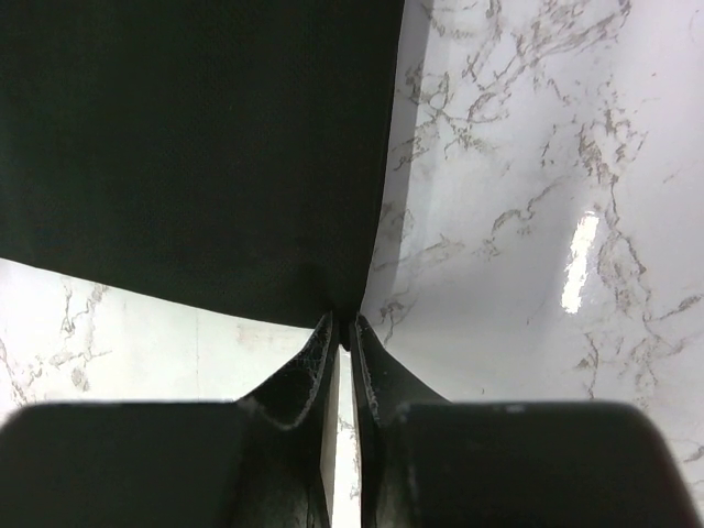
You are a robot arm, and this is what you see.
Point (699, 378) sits 12 centimeters from the camera.
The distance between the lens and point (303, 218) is 14 centimeters.
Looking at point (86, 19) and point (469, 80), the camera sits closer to point (469, 80).
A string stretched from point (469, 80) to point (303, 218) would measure 7 centimeters.
